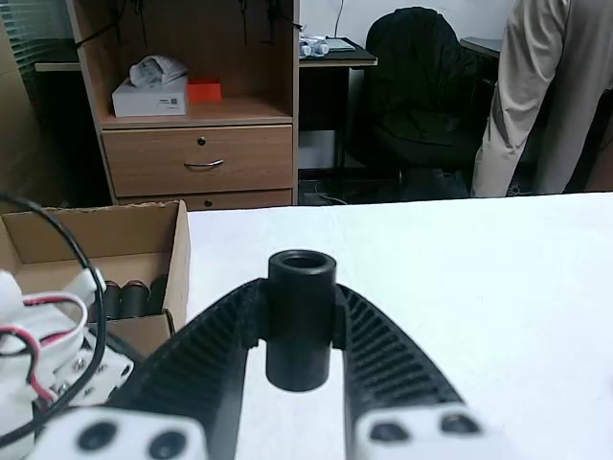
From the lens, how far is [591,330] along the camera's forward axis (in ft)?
0.966

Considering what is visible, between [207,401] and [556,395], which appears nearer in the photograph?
[207,401]

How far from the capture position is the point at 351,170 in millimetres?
1586

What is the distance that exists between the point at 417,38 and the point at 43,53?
105.1cm

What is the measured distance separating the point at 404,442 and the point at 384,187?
151.7 centimetres

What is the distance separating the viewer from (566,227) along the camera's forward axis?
1.326 ft

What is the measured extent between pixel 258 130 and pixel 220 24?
31.4 centimetres

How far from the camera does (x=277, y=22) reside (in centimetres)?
100.4

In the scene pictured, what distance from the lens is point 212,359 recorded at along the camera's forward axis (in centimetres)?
9.8

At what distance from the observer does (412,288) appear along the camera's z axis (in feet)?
1.088

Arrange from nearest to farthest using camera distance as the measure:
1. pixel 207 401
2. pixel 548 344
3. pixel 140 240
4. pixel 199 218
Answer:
1. pixel 207 401
2. pixel 548 344
3. pixel 140 240
4. pixel 199 218

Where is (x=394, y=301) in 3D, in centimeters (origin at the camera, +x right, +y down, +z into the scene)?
(6.7, 5.7, 32.0)

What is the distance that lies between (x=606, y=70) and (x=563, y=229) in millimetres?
1027

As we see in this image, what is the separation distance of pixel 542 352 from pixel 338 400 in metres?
0.138

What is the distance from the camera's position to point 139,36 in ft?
3.462

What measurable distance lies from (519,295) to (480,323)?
1.90 inches

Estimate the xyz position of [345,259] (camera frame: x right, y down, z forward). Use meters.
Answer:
(0.036, 0.029, 0.365)

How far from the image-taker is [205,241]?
1.279 ft

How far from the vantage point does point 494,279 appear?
1.119 ft

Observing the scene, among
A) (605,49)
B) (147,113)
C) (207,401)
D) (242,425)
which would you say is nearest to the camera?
(207,401)

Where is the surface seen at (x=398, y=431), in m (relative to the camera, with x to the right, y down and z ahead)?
(0.016, 0.035, 0.075)

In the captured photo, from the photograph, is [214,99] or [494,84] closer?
[214,99]
